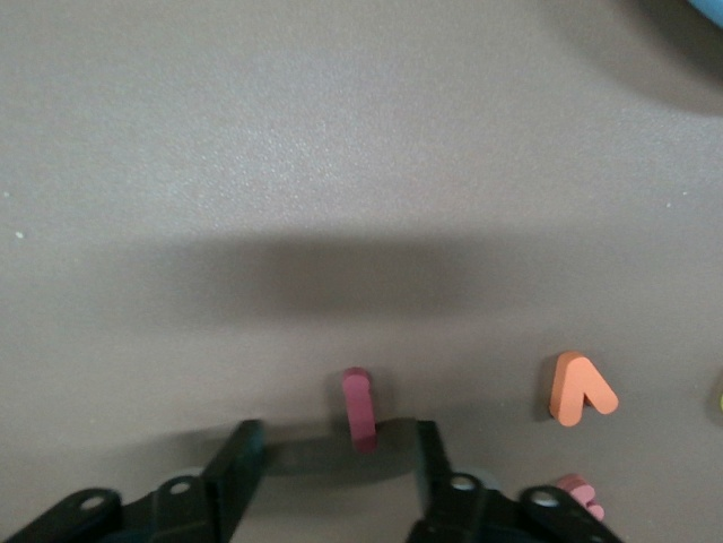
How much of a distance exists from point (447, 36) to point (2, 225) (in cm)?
15.2

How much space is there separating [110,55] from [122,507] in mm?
127

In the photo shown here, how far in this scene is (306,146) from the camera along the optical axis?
140 mm

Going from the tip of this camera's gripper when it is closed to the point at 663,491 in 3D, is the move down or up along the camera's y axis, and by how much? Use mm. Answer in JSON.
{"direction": "down", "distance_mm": 21}

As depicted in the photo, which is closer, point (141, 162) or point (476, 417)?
point (141, 162)

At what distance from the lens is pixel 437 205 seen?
146mm

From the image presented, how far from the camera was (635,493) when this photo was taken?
0.168m

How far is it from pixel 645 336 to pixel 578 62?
0.327 feet

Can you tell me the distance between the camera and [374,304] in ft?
0.488

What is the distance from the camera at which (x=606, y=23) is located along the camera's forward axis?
0.143m

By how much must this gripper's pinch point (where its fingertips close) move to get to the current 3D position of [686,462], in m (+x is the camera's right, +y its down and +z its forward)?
(0.135, 0.010, 0.004)

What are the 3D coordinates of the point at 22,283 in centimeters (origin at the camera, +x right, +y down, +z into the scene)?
(-10.9, 0.2, 13.7)

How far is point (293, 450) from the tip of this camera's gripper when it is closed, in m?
0.019

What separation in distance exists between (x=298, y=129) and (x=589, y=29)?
0.101 metres

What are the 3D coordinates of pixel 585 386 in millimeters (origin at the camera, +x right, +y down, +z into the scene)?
(77, 38, 152)

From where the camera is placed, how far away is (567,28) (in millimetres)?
142

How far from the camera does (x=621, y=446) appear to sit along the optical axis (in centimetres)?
16.5

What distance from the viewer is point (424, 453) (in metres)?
0.134

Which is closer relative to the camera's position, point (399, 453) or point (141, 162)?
point (141, 162)

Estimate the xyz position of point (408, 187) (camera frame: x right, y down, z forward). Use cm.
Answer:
(1.4, -2.9, 14.4)

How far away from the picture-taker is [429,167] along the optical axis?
144mm

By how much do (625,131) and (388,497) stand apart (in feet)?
0.502

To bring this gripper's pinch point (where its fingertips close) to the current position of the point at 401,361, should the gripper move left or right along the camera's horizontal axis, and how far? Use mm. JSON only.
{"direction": "right", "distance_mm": 23}

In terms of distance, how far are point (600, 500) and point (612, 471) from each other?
13 millimetres
